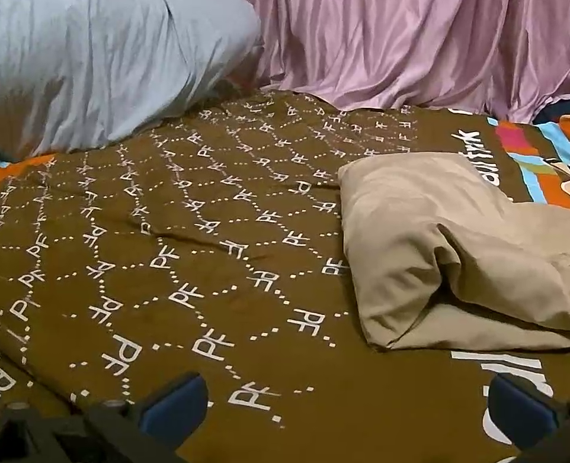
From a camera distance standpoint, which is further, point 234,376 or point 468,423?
point 234,376

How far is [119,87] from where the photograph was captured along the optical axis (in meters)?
0.82

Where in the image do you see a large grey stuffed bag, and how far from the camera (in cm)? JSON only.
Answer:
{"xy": [48, 44], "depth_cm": 66.1}

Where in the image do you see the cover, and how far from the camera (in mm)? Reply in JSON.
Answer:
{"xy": [137, 239], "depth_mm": 466}

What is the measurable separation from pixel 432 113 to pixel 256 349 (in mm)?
993

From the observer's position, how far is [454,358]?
291 millimetres

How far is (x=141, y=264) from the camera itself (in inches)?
16.56

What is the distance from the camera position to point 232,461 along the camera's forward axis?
19.4 cm

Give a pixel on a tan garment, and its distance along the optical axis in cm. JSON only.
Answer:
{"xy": [486, 257], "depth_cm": 28.5}

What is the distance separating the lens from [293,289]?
385 mm

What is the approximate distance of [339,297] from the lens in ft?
1.23

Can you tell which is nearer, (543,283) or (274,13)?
(543,283)

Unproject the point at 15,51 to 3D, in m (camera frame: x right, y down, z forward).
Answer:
(-0.477, -0.318, 0.612)

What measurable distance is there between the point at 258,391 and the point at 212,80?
0.88m

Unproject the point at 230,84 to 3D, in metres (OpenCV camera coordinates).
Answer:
(-0.180, -0.465, 1.335)

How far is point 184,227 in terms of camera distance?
500 mm

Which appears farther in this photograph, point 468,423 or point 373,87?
point 373,87

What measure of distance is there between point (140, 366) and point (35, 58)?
0.65 metres

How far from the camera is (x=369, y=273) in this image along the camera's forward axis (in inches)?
12.38

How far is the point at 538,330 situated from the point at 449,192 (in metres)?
0.18
